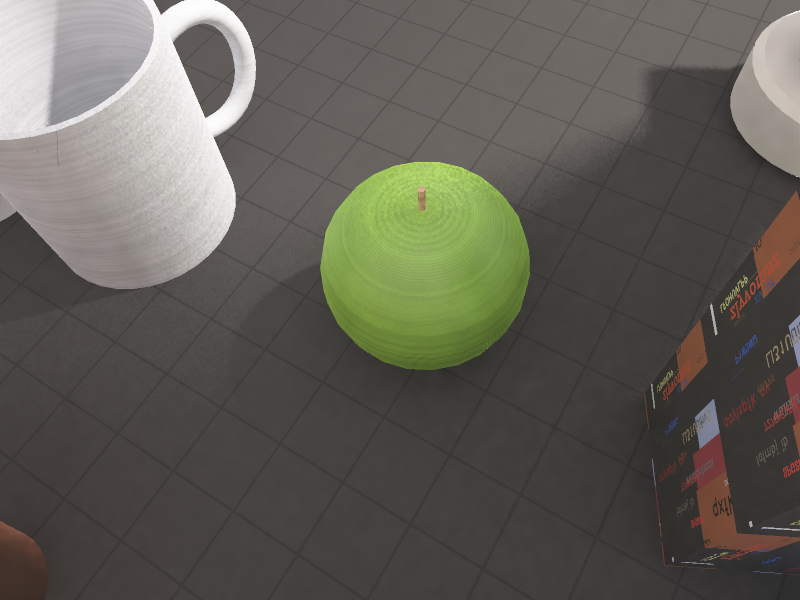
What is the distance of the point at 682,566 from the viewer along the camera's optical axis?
0.758 ft

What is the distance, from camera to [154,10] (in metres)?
0.25

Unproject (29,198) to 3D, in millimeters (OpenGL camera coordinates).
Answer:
(-141, 39, -246)

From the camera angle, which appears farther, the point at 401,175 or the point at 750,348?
the point at 401,175

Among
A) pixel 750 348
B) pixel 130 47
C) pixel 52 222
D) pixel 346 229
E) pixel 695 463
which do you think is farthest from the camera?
pixel 130 47

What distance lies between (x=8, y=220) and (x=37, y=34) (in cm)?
9.9

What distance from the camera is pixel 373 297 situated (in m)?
0.22

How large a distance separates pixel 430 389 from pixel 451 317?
58 mm

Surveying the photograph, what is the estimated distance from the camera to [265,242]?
0.31 metres

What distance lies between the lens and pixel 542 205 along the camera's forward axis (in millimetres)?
314

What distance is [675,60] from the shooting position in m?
0.36

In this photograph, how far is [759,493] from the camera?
16.3 cm

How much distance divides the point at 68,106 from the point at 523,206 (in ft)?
0.72

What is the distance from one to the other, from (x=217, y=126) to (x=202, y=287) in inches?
3.15

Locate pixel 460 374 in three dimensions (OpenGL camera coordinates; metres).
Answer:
(0.025, -0.031, -0.273)

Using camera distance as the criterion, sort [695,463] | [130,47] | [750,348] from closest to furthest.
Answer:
1. [750,348]
2. [695,463]
3. [130,47]

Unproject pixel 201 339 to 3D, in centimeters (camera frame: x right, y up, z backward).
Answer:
(-8.8, -1.8, -28.8)

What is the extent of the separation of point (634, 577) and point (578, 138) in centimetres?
20.9

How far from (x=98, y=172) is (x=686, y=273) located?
0.812ft

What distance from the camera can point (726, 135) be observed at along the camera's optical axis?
329 mm

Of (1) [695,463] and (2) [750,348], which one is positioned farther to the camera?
(1) [695,463]

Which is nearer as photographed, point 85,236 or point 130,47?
point 85,236

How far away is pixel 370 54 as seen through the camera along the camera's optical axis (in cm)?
37.3
